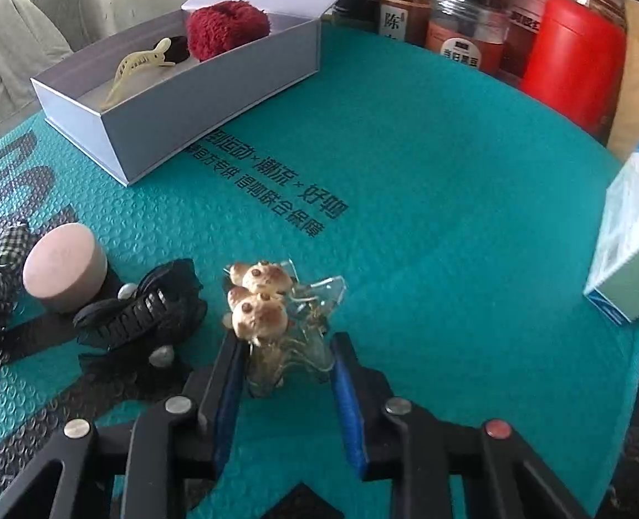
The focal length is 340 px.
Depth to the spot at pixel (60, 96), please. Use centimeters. 18.8 cm
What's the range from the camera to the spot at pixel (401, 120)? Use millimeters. 259 mm
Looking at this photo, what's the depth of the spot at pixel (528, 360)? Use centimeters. 14.9 cm
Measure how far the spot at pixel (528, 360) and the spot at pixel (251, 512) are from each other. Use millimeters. 150 mm
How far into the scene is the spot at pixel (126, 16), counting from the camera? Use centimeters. 67.2 cm
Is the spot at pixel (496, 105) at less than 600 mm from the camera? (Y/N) Y
